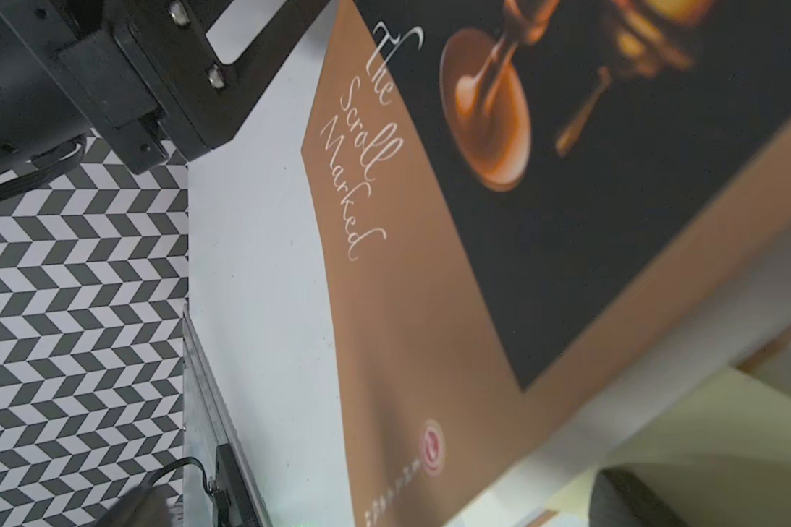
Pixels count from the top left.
[request] In a 180-degree rotated copy of this photo, is the gripper to the right of the pale yellow sticky note at (x=705, y=461)?
[reply] yes
[request] Looking through the wrist camera, on which side of the gripper would you find the pale yellow sticky note at (x=705, y=461): left or right?
[reply] right
[request] If the photo is rotated 90 degrees clockwise, which ends up farther left: the book at (x=553, y=145) or the pale yellow sticky note at (x=705, y=461)?
[reply] the pale yellow sticky note
